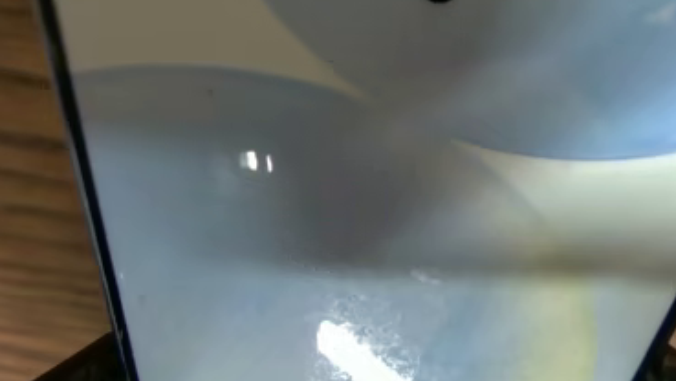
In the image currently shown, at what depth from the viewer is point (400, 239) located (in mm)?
74

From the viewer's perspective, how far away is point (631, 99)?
6.2cm

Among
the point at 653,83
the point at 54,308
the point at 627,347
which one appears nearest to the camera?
the point at 653,83

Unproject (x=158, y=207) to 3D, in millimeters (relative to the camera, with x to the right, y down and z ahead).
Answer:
(-22, 2, 75)

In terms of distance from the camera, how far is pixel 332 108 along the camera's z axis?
6.6 centimetres

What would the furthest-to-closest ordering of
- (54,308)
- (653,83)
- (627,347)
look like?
(54,308) > (627,347) > (653,83)

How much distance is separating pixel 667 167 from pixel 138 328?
72 millimetres

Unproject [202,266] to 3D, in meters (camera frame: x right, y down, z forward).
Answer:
(-0.017, 0.010, 0.079)

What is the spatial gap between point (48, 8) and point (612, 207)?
0.221 ft

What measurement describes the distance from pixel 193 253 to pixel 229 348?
0.02 metres

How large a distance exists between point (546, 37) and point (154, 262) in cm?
5.5

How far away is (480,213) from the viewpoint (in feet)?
0.23

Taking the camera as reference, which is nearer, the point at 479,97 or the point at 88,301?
the point at 479,97

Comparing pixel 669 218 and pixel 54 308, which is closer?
pixel 669 218

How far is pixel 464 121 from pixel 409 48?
1.0cm

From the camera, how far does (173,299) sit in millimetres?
82

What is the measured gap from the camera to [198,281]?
0.08 m

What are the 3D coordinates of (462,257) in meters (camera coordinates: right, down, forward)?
(0.016, 0.008, 0.074)

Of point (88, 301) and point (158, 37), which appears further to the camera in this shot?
point (88, 301)

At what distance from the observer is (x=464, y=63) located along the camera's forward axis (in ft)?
0.20

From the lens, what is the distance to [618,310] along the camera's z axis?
77 mm

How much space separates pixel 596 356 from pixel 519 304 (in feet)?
0.05

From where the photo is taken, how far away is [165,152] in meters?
0.07
